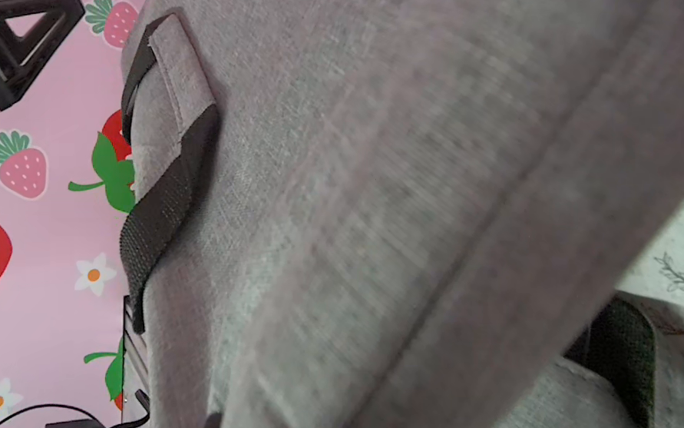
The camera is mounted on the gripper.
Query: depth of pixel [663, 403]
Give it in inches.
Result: About 6.9 in from the camera.
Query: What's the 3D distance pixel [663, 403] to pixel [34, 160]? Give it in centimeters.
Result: Best guess: 74.8 cm.
